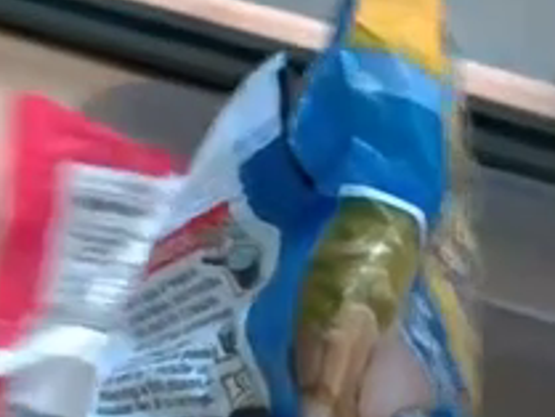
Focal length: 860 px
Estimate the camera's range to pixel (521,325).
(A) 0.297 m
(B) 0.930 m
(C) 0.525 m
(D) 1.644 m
(A) 0.297 m
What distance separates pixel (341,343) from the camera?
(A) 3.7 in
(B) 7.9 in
(A) 3.7 in
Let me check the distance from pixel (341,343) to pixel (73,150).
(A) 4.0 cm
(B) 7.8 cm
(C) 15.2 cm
(C) 15.2 cm
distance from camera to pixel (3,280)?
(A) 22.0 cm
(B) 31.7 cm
(A) 22.0 cm
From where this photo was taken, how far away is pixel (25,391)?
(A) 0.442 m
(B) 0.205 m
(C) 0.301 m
(B) 0.205 m
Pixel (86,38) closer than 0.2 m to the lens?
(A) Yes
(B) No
(B) No
